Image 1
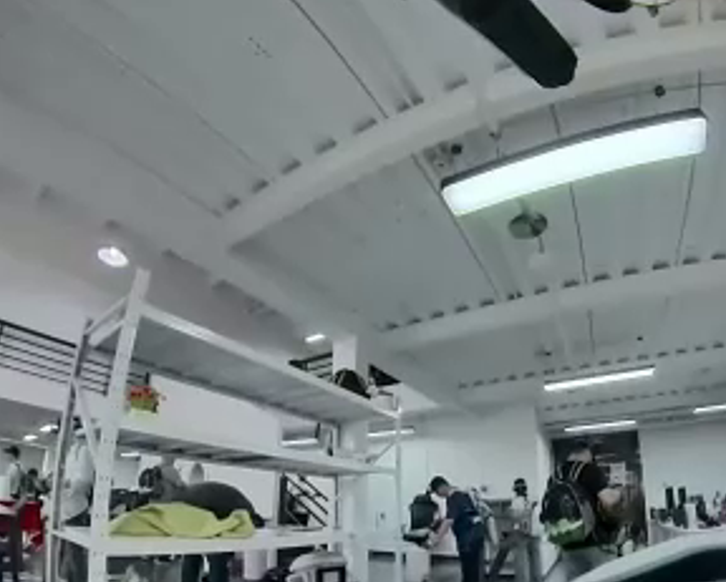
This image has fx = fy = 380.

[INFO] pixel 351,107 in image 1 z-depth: 6 feet
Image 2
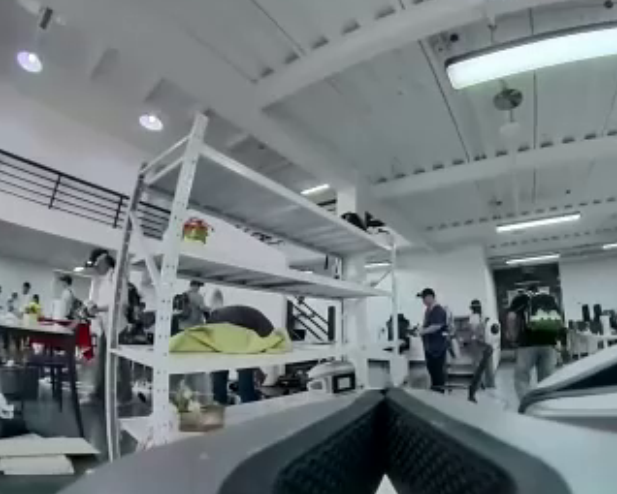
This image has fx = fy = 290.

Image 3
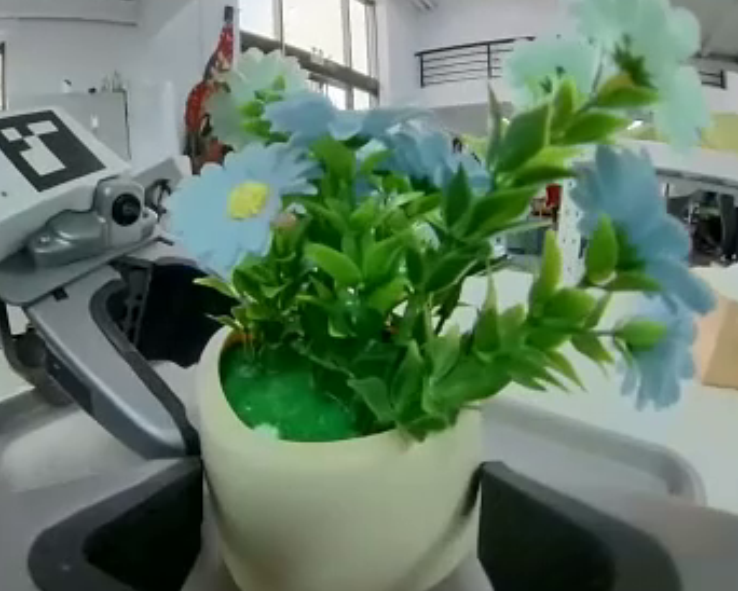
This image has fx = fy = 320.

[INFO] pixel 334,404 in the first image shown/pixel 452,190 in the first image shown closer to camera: Pixel 452,190 in the first image shown
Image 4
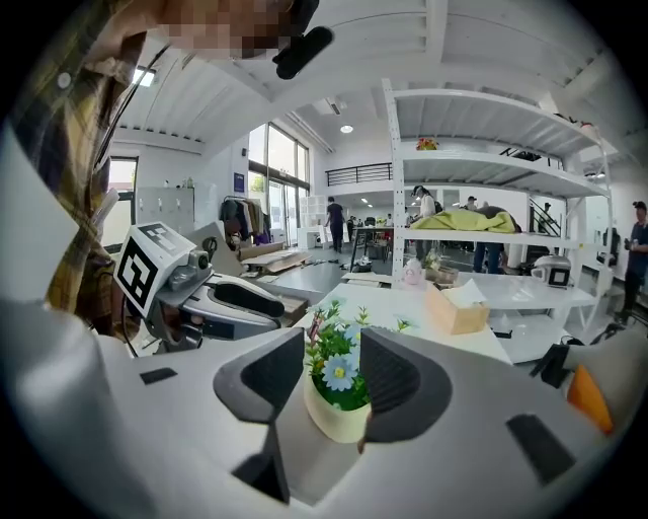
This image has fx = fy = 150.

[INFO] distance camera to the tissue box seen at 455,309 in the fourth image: 1 foot
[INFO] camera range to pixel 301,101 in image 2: 8 feet
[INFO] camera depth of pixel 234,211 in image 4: 9 feet
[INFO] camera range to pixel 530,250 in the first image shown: 9 feet
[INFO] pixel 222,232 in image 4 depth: 8 feet
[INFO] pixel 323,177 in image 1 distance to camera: 7 feet
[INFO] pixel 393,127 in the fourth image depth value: 2 feet
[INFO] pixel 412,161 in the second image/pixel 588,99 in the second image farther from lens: Pixel 412,161 in the second image
